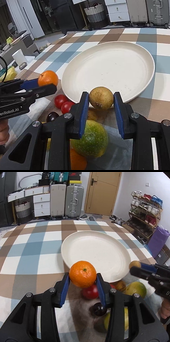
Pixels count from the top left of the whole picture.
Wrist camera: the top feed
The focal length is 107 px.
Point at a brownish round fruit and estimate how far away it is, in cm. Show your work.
Pixel: (101, 98)
Edges: (101, 86), (101, 110)
Size in the image = 110 − 86 = 24 px
Physical size ≈ 2.6 cm
Depth = focal length × physical size / size in the image = 107 × 2.6 / 24 = 11.6 cm
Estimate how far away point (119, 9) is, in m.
1.503
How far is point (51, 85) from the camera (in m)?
0.163
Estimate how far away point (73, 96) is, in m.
0.192
